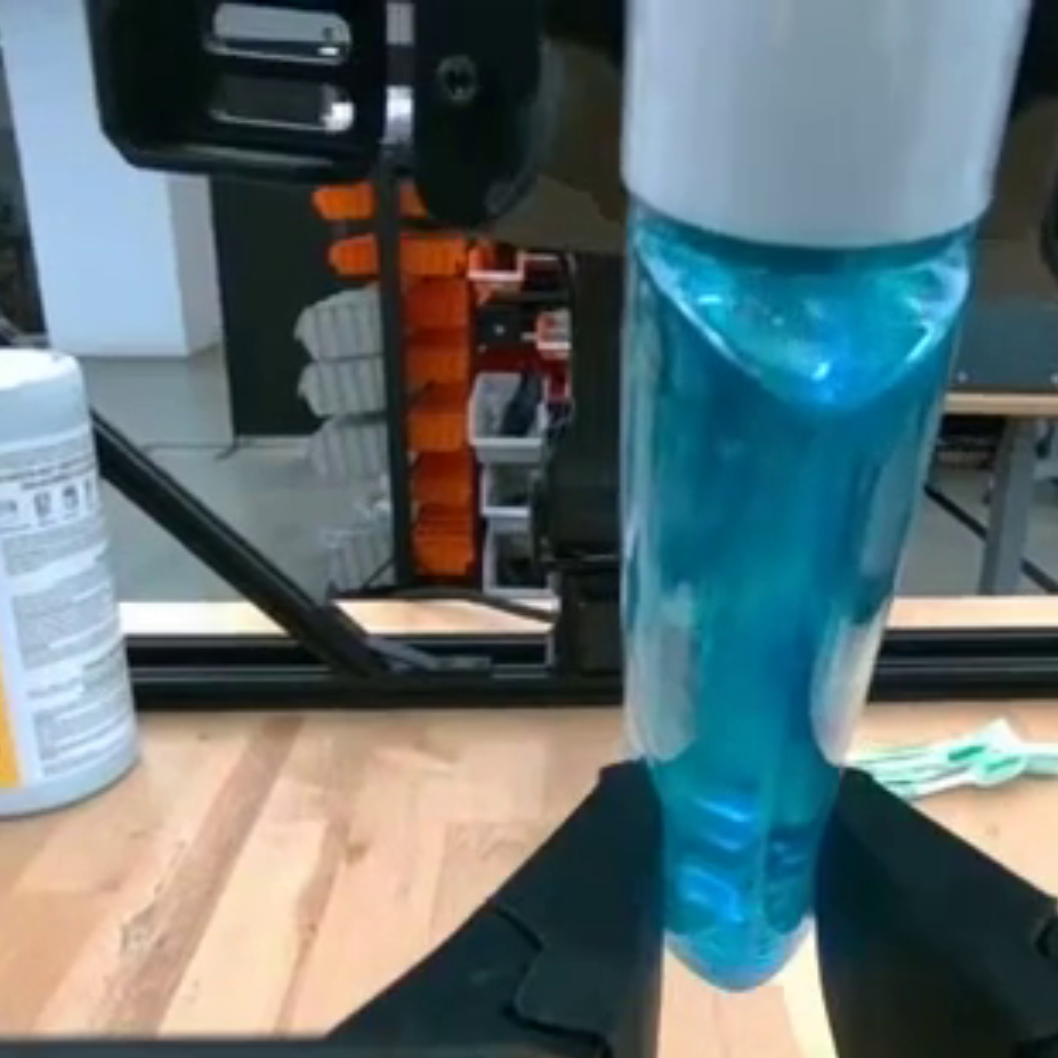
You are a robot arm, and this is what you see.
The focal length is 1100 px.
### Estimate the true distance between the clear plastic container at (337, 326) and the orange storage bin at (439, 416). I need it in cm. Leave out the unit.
32.9

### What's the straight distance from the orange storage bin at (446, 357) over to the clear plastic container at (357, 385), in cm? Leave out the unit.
26.4

